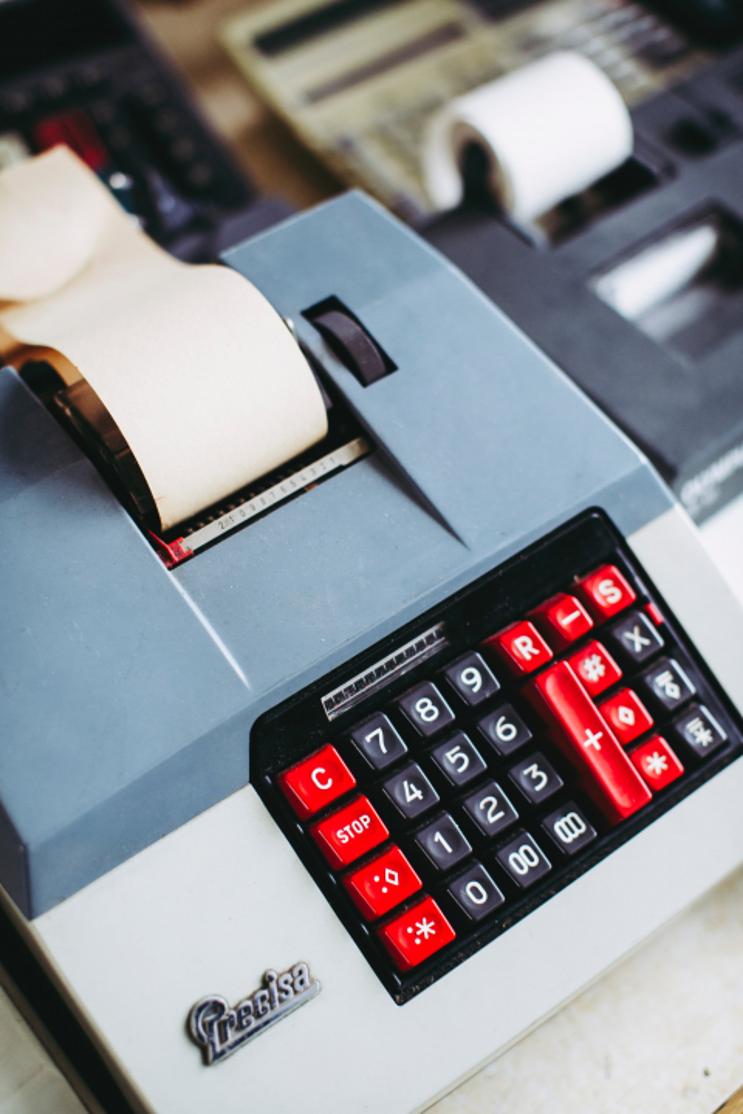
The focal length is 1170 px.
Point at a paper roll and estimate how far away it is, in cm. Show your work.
Pixel: (531, 135)
Opposite edges: (423, 169), (626, 107)
Apparent size = √((626 − 423)² + (169 − 107)²) = 212 px
True size ≈ 7.3 cm
Distance = focal length × true size ÷ apparent size = 1170 × 7.3 ÷ 212 = 40.3 cm
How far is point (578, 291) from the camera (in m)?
0.39
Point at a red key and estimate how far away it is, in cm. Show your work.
Pixel: (588, 741)
Opposite edges: (545, 670), (632, 813)
Apparent size = √((632 − 545)² + (813 − 670)²) = 167 px
True size ≈ 4.4 cm
Distance = focal length × true size ÷ apparent size = 1170 × 4.4 ÷ 167 = 30.8 cm
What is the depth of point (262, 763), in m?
0.29
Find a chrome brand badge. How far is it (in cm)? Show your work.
Pixel: (249, 1012)
Opposite edges: (195, 1040), (311, 978)
Apparent size = √((311 − 195)² + (1040 − 978)²) = 132 px
True size ≈ 3.2 cm
Distance = focal length × true size ÷ apparent size = 1170 × 3.2 ÷ 132 = 28.4 cm
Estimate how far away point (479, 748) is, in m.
0.31
